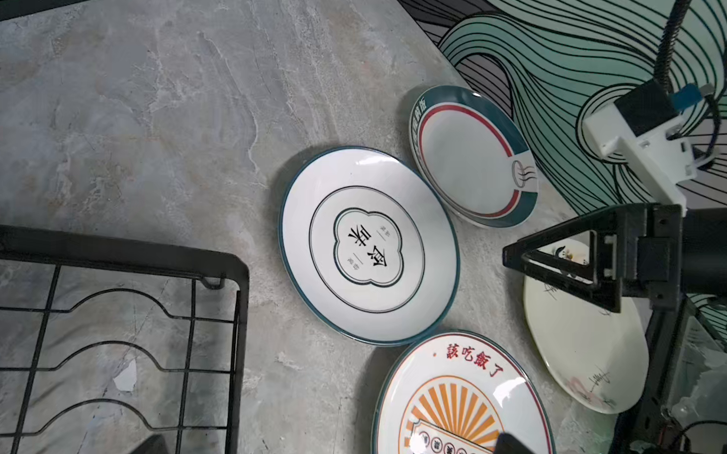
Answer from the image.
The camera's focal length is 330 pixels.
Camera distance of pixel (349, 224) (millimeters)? 358 mm
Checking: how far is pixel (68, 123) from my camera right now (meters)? 0.270 m
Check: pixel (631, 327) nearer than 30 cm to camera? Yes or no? no
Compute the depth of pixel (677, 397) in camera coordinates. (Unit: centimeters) 46.6 cm
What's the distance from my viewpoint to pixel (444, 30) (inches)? 23.3 in
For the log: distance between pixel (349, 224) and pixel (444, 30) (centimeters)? 40.4 cm
